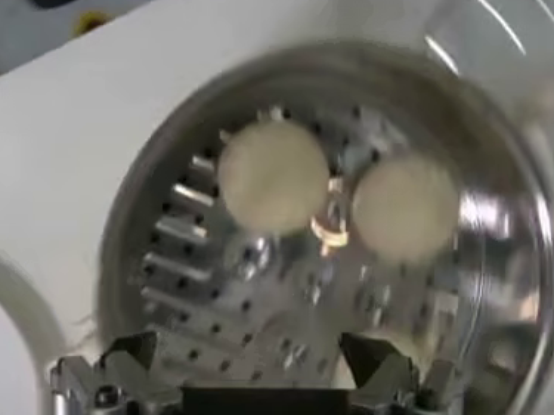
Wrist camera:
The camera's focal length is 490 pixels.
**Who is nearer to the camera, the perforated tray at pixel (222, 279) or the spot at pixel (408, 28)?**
perforated tray at pixel (222, 279)

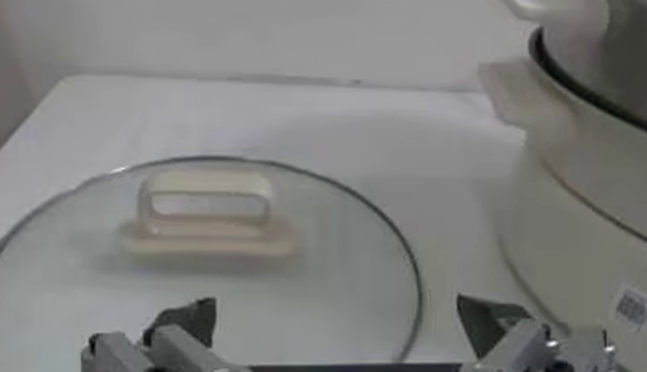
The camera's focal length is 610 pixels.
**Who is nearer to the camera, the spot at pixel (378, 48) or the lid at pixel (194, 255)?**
lid at pixel (194, 255)

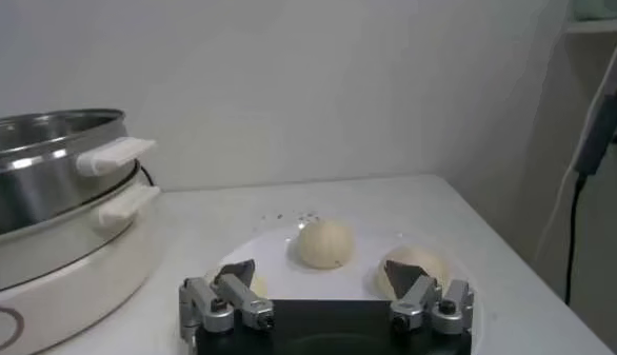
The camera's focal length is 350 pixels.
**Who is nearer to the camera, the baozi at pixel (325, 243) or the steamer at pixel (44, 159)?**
steamer

